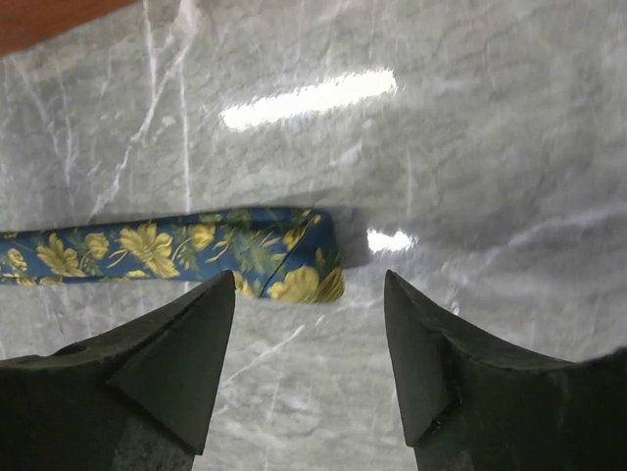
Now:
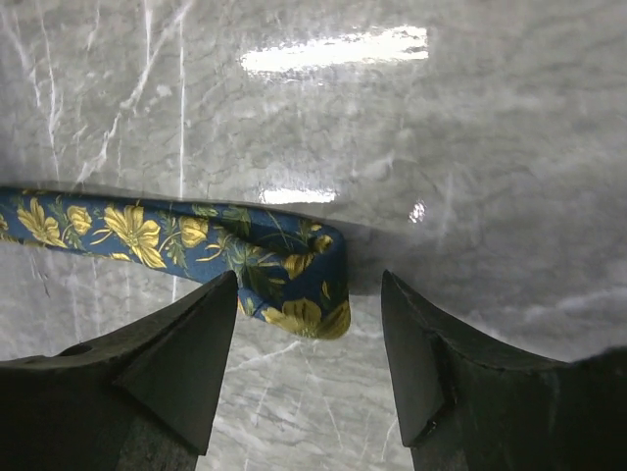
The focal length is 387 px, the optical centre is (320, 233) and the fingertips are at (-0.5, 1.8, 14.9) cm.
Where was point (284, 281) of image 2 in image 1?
[284, 254]
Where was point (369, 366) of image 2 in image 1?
[368, 335]
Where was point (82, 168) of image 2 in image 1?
[96, 201]
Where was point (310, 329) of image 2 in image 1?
[310, 295]
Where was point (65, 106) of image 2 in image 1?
[80, 148]
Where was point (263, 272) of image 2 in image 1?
[266, 251]
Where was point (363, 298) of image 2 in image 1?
[354, 272]
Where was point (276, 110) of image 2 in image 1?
[264, 121]
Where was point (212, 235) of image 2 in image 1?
[219, 233]
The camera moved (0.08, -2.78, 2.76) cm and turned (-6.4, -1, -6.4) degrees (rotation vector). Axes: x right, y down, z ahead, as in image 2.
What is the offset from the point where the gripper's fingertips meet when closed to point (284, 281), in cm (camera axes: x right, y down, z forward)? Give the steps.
In image 1: (284, 254)
Lens distortion: small
Without the rotation = (284, 254) rotated by (6.4, 1, 6.4) degrees = (291, 207)
Shift in y = 207 - 281 = -74 px
Pixels from centre = 207 - 233 = -26 px
Depth = (focal length * move down - pixels from centre * move ahead) / shift = (387 * (-2.78) - (-26) * 2.76) / (-74) = (-1075.86 - (-71.76)) / (-74) = -1004.1 / (-74) = 13.6 cm
Right of the camera = (x - centre x) * depth / focal length = (284 - 320) * 13.6 / 387 = -1.3 cm
Down from the camera = (y - centre y) * depth / focal length = (281 - 233) * 13.6 / 387 = 1.7 cm
From the fingertips = (right, down, depth) - fingertips = (-1.3, 1.7, 13.6) - (-0.5, 1.8, 14.9) = (-0.8, -0.1, -1.3) cm
Is that point where the fingertips would close? maybe
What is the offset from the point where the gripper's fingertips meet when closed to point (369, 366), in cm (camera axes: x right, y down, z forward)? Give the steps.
In image 1: (368, 335)
Lens distortion: small
Without the rotation = (368, 335) rotated by (6.4, 1, 6.4) degrees = (365, 295)
Shift in y = 295 - 366 = -71 px
Pixels from centre = 295 - 233 = 62 px
Depth = (focal length * move down - pixels from centre * move ahead) / shift = (387 * (-2.78) - 62 * 2.76) / (-71) = (-1075.86 - 171.12) / (-71) = -1246.98 / (-71) = 17.6 cm
Right of the camera = (x - centre x) * depth / focal length = (369 - 320) * 17.6 / 387 = 2.2 cm
Down from the camera = (y - centre y) * depth / focal length = (366 - 233) * 17.6 / 387 = 6.0 cm
From the fingertips = (right, down, depth) - fingertips = (2.2, 6.0, 17.6) - (-0.5, 1.8, 14.9) = (2.7, 4.2, 2.7) cm
Is that point where the fingertips would close? no
